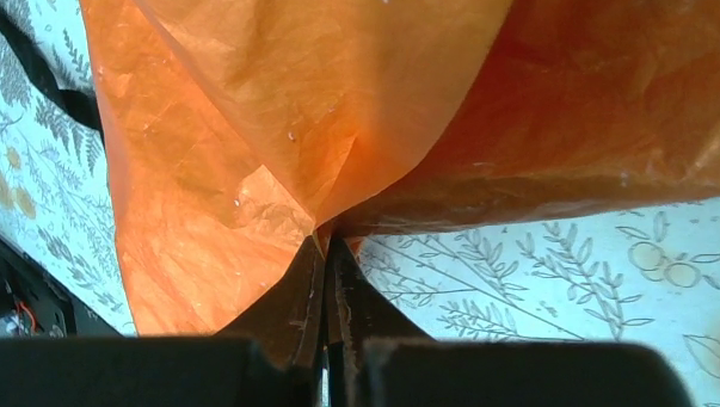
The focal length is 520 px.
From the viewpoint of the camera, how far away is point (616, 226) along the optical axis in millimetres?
163

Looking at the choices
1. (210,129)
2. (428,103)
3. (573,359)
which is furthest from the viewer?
(210,129)

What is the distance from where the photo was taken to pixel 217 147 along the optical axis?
16.4cm

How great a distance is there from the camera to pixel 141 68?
0.165 meters

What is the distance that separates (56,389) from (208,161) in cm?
14.2

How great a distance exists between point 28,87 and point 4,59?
0.028 metres

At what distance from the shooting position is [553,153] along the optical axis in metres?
0.147

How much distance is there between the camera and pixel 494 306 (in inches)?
7.81

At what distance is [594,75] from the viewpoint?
0.145 metres

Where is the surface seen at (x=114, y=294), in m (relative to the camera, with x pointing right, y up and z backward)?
(-0.180, -0.066, -0.368)

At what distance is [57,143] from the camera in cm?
33.1

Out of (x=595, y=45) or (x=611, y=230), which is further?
(x=611, y=230)

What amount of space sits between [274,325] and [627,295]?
0.435 ft

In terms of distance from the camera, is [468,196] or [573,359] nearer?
[573,359]

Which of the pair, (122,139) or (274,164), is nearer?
(274,164)

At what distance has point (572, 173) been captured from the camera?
147 mm

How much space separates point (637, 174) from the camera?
145mm

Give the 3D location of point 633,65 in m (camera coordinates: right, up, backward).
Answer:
(0.073, 0.037, -0.141)

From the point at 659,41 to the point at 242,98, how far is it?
11.1cm

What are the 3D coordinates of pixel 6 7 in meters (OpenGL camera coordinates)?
(-0.221, 0.122, -0.303)

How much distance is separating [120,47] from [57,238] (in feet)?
0.918

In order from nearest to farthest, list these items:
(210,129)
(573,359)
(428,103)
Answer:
(573,359), (428,103), (210,129)

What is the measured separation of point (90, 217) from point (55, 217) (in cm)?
5.2
